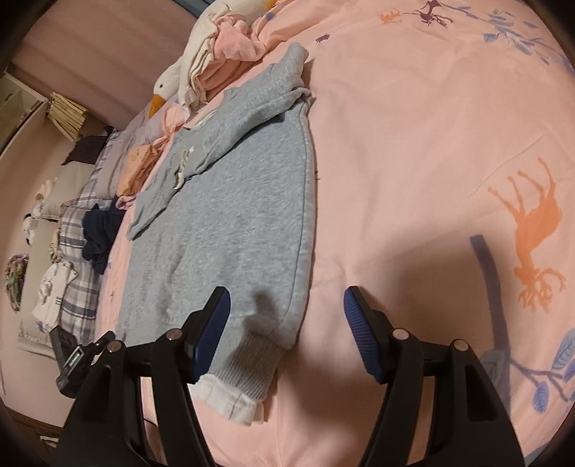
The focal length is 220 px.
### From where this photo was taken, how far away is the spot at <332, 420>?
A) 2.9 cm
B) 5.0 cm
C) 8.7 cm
C

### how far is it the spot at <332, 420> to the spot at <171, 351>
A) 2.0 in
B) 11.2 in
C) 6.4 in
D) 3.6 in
D

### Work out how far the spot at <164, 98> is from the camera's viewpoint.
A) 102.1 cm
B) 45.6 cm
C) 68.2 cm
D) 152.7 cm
C

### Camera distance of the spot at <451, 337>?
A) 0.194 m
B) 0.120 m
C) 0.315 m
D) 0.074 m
D

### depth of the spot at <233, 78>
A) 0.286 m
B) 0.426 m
B

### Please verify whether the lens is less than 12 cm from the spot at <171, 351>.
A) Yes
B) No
A

